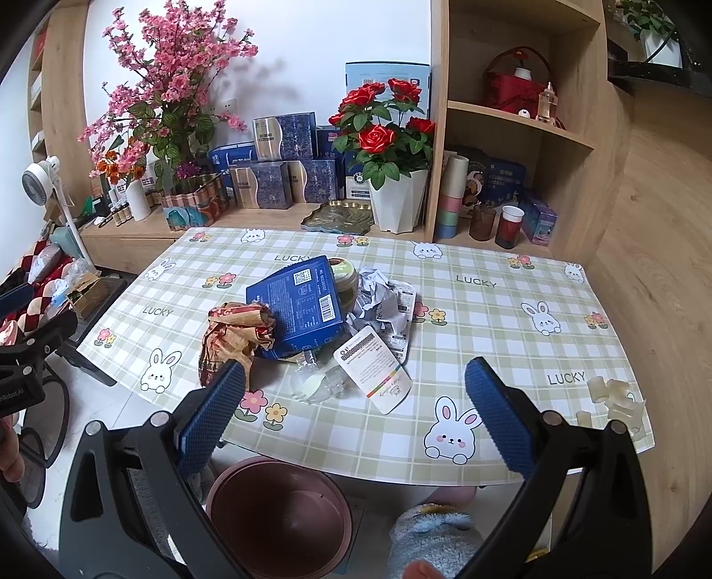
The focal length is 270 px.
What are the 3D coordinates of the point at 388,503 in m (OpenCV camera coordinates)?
(0.089, 0.605, 0.583)

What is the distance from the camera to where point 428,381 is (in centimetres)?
37.7

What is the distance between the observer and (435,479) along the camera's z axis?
26.3 centimetres

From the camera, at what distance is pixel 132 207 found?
95.5 centimetres

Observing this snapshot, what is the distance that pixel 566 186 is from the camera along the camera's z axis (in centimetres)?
59.2

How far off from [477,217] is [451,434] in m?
0.616

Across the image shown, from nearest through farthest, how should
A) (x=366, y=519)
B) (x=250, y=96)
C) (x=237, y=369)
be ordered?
1. (x=237, y=369)
2. (x=366, y=519)
3. (x=250, y=96)

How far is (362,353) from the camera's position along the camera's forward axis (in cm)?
36.1

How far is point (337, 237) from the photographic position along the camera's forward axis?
0.695 meters

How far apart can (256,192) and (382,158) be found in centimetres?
51.8

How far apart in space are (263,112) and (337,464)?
1.152m

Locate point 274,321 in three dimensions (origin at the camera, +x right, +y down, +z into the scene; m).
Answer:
(-0.111, 0.048, 0.358)

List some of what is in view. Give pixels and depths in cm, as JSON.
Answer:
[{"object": "white fork", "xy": [312, 383], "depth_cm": 36.2}, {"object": "brown bin", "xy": [276, 511], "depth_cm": 48.5}, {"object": "blue box", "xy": [297, 302], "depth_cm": 39.8}, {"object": "checked tablecloth", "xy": [489, 320], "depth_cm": 46.5}, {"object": "white label pouch", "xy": [374, 374], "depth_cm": 35.4}, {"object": "green tray", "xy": [338, 218], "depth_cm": 85.0}]

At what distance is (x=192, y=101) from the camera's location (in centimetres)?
75.2

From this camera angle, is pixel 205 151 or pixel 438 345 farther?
pixel 205 151

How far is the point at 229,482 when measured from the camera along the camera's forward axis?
373mm

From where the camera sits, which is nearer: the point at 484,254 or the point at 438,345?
the point at 438,345

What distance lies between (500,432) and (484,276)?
0.551 meters
